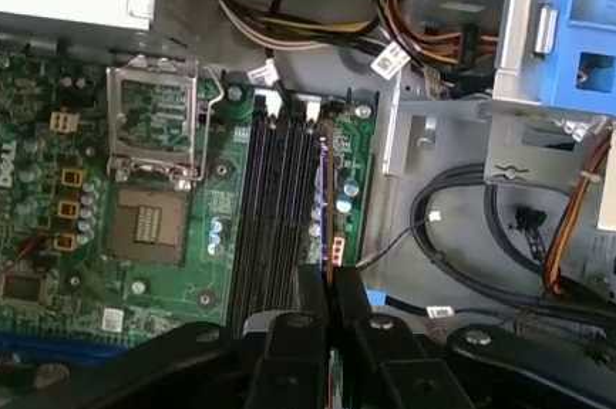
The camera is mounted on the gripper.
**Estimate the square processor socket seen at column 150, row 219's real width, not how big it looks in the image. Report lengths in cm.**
I'd say 4 cm.

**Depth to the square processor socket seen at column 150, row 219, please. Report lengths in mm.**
That's 315 mm.

